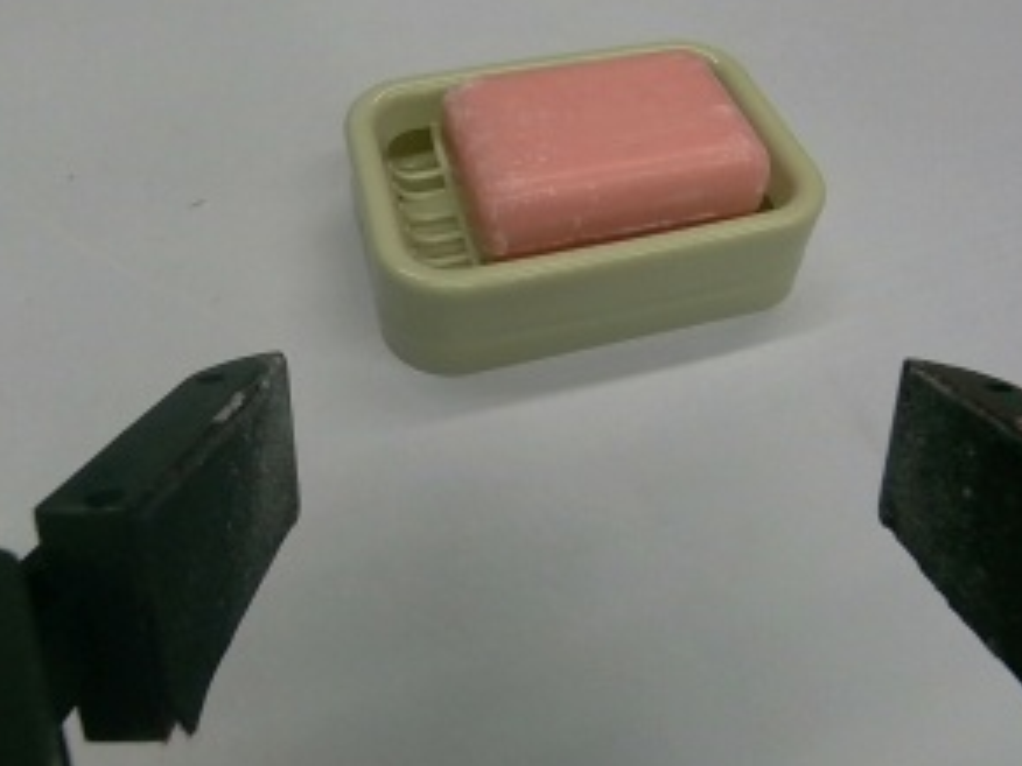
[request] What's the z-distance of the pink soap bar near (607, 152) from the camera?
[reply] Around 19 cm.
